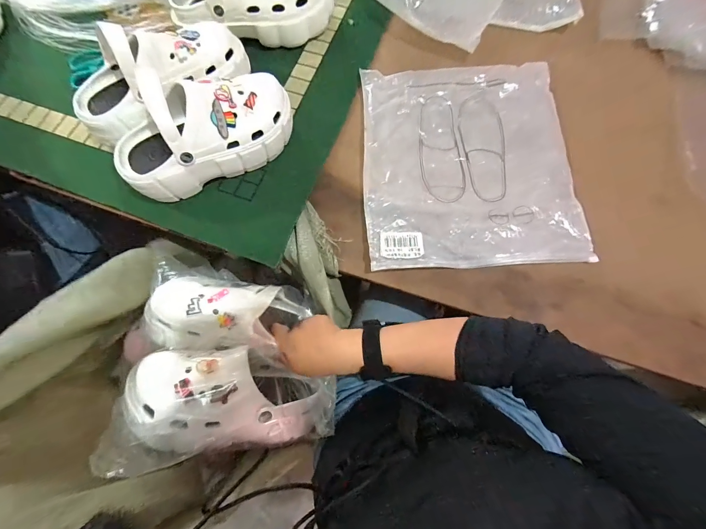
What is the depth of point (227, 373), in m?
0.339
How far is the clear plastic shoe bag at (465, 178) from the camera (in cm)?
49.4
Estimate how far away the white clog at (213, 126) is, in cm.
43.2
